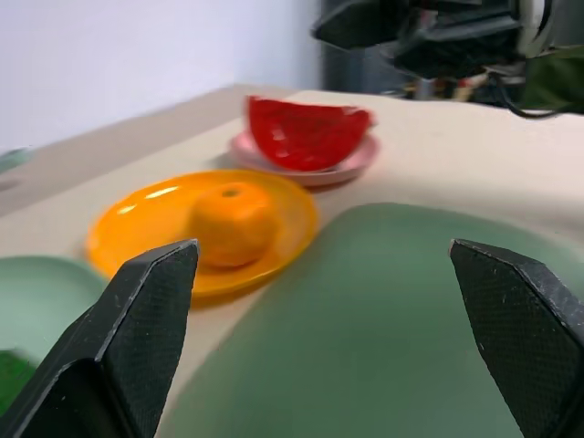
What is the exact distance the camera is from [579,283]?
0.828 feet

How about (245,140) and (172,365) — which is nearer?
(172,365)

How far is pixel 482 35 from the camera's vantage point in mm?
171

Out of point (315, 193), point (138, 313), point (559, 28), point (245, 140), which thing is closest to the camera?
point (138, 313)

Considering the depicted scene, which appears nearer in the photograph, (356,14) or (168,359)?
(168,359)

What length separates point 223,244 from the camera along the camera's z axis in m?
0.258

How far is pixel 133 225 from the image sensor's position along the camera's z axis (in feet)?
1.083

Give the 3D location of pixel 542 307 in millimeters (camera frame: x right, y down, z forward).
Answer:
(45, 16, 64)

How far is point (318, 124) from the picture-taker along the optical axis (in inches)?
16.27

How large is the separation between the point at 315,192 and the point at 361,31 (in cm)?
18.4

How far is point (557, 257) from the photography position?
280mm

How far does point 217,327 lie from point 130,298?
17.7 cm

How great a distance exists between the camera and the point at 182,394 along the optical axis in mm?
191

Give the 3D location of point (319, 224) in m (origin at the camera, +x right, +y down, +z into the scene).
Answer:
(0.025, 0.005, 0.332)

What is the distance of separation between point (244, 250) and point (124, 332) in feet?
0.666

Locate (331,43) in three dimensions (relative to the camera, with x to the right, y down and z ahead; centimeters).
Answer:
(2.6, -11.8, 23.8)

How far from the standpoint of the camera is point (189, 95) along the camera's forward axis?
78.6 centimetres

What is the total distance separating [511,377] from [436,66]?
153 mm

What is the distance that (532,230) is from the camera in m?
0.314

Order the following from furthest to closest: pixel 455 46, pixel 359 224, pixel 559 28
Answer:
pixel 359 224 → pixel 559 28 → pixel 455 46

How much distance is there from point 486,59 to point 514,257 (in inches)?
5.93

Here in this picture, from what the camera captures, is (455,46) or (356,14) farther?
(356,14)

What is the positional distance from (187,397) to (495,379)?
0.526 feet
